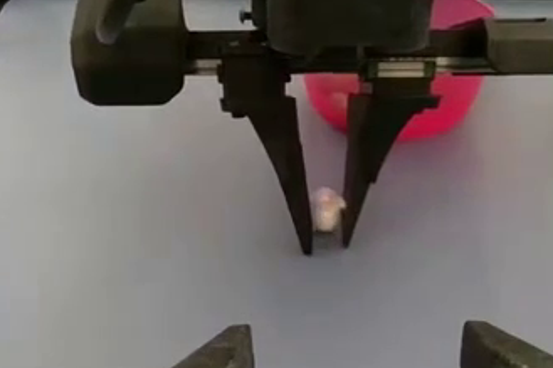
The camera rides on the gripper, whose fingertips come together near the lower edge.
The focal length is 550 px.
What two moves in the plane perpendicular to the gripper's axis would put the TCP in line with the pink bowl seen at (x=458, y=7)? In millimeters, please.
right by 81, up by 84
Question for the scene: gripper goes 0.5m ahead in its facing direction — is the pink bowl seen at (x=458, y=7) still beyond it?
Nope
